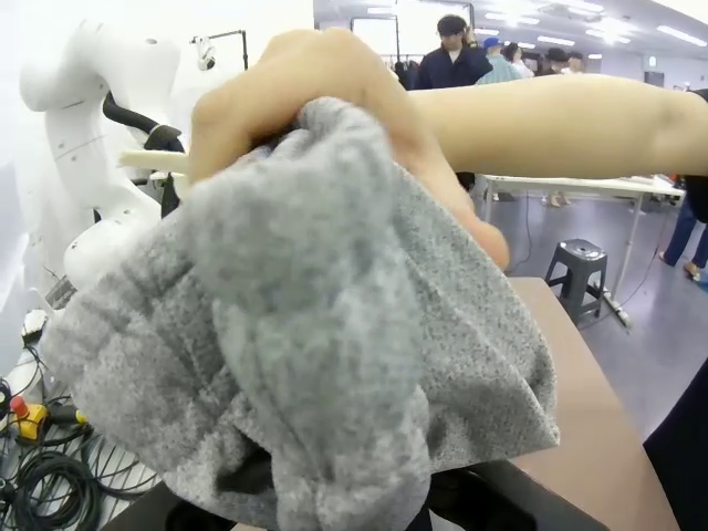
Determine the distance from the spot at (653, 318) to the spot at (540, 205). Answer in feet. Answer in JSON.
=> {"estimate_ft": 6.6}
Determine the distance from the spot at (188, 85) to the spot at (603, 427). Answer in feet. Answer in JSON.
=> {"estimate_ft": 8.7}
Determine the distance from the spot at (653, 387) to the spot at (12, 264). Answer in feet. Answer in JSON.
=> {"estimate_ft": 8.3}
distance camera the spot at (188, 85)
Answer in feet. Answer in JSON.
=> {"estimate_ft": 7.2}
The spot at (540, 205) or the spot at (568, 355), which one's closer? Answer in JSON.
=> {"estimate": "spot at (568, 355)"}
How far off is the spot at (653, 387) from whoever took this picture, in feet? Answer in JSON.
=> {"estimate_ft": 5.1}
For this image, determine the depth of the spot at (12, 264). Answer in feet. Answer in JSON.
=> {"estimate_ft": 2.3}
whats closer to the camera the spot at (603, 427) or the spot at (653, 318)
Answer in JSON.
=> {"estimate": "spot at (603, 427)"}
